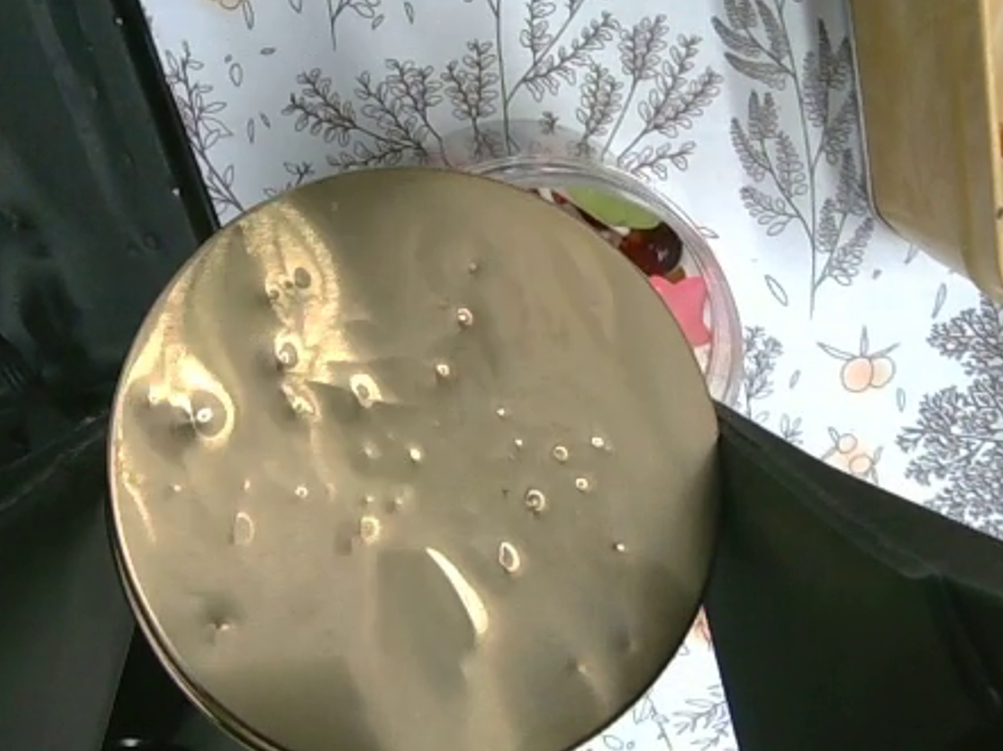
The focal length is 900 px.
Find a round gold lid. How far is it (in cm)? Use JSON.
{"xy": [414, 439], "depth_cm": 11.7}
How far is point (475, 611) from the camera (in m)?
0.11
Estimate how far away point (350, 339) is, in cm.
12.0
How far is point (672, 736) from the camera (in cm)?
30.1
